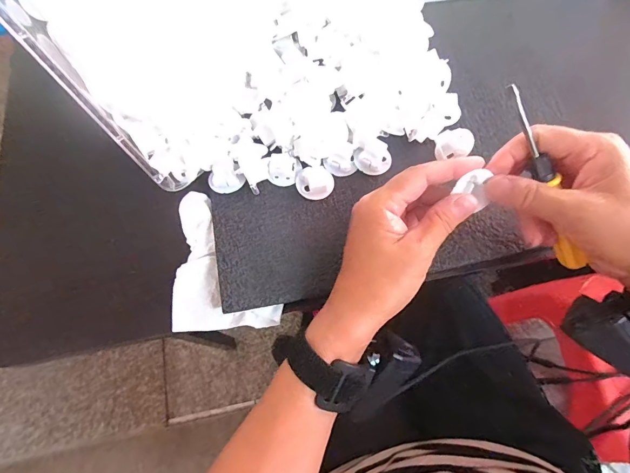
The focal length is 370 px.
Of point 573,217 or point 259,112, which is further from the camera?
point 259,112

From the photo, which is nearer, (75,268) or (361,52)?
(361,52)

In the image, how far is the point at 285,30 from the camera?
0.354 meters

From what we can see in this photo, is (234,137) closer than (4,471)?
Yes

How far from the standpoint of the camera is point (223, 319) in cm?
29.4

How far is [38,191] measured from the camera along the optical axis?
15.80 inches

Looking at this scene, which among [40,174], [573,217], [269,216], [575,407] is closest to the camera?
[573,217]

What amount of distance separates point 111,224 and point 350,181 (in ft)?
1.075

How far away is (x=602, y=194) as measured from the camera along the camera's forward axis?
218 mm

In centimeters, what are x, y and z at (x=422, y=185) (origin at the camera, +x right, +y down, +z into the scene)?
(7.2, -3.4, 24.6)

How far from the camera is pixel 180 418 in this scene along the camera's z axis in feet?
3.185

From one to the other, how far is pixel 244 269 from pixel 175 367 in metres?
0.862

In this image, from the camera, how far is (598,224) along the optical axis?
211 mm

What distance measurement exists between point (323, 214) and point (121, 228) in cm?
30.8

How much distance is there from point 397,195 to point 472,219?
0.326 feet

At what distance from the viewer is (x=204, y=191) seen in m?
0.319

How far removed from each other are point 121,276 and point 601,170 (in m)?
0.495

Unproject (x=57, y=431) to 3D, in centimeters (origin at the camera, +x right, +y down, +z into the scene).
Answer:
(-68.5, 51.7, 97.1)

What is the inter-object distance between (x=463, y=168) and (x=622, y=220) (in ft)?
0.304

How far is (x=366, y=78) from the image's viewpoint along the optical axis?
33.3 centimetres

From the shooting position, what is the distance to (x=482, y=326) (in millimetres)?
425

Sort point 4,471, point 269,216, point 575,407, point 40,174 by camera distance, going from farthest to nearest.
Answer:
point 4,471 > point 575,407 > point 40,174 > point 269,216

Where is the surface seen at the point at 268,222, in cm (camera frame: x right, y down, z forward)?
(-3.9, -1.2, 31.0)
